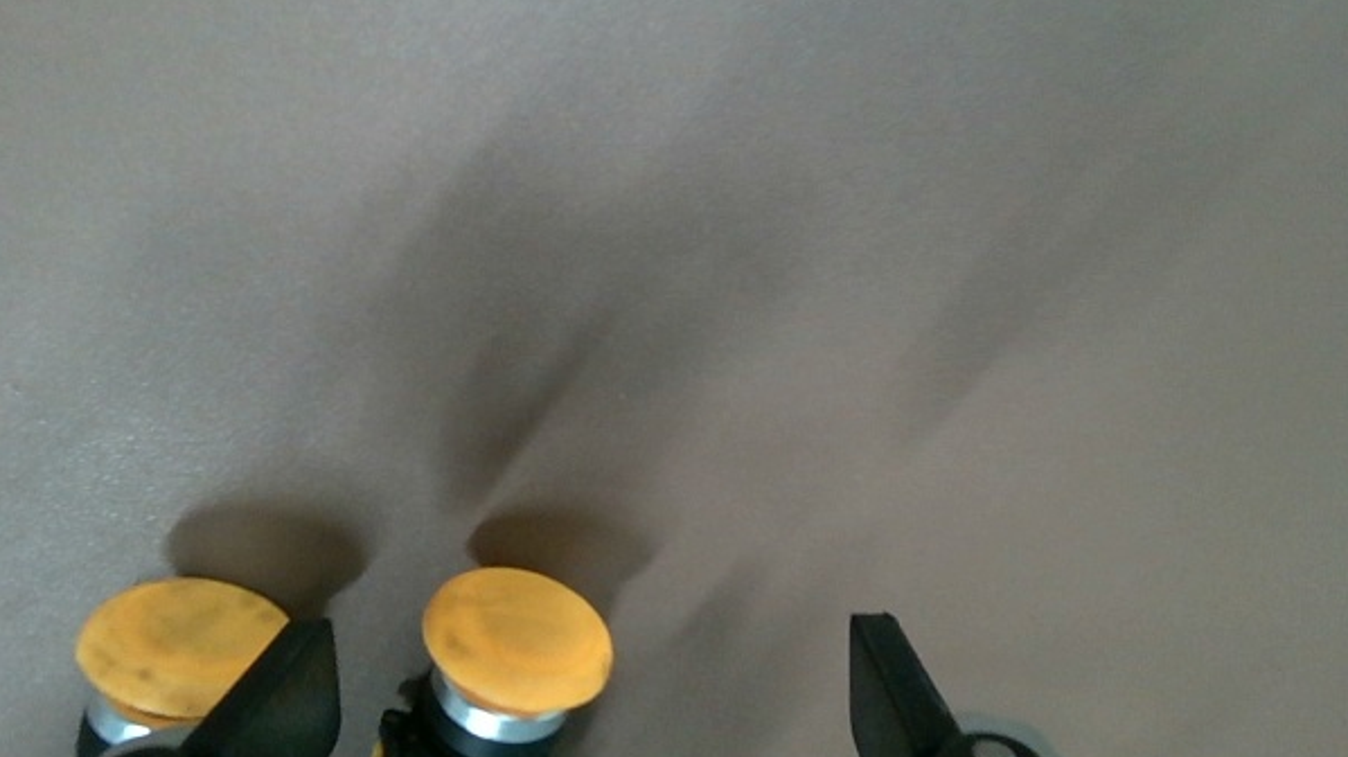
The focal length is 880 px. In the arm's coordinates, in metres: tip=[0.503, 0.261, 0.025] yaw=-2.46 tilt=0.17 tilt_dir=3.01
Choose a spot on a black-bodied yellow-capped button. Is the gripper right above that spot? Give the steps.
Black-bodied yellow-capped button: at (515, 638)
Going straight down, the gripper lands at: (590, 595)
Error right in the picture ≈ -0.015 m
Error up in the picture ≈ -0.002 m
Picture right, in the arm's axes = (cos(yaw), sin(yaw)) = (cos(-2.46), sin(-2.46)) = (-0.777, -0.630)
Picture up, in the arm's axes = (-sin(yaw), cos(yaw)) = (0.630, -0.777)
Move = error right · picture right + error up · picture up = -0.015 · (-0.777, -0.630) + (-0.002) · (0.630, -0.777) = (0.010, 0.011) m
New position = tip + move = (0.503, 0.261) + (0.010, 0.011) = (0.513, 0.272) m
Length of the move = √(0.010² + 0.011²) = 0.015 m
Lined up (within 0.02 m)? 0.015 < 0.02, so yes
